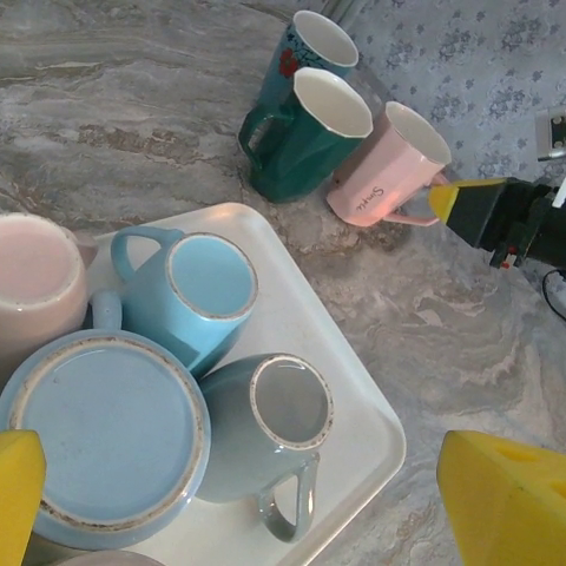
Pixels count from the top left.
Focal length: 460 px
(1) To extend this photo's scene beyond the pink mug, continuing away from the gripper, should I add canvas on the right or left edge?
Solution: Right.
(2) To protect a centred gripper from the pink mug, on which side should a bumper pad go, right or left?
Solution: Right.
